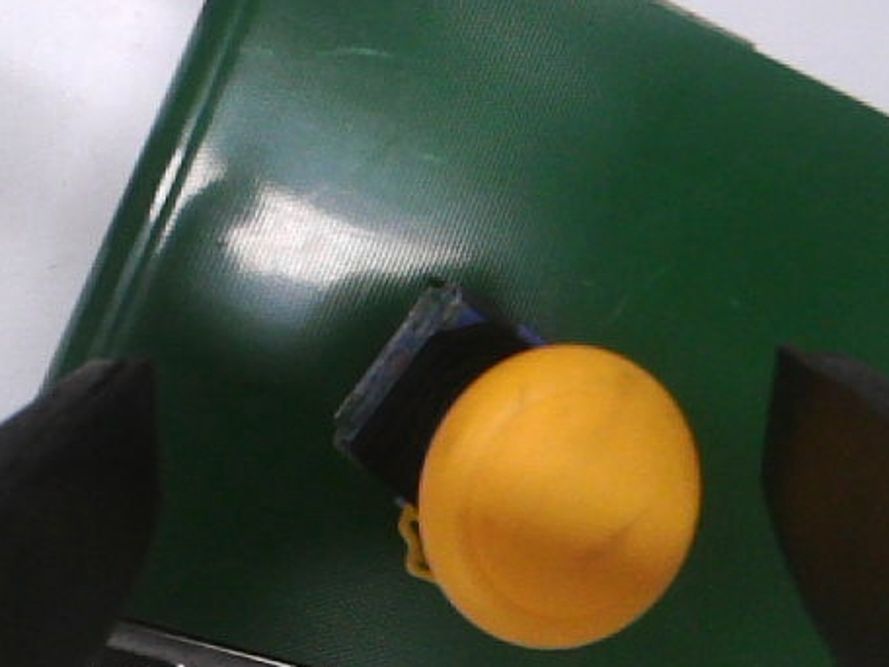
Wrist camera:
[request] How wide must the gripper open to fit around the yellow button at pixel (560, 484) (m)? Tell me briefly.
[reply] To grasp the yellow button at pixel (560, 484), the gripper must open about 0.039 m.
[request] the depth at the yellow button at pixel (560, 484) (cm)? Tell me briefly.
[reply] In this image, the depth of the yellow button at pixel (560, 484) is roughly 12.6 cm.
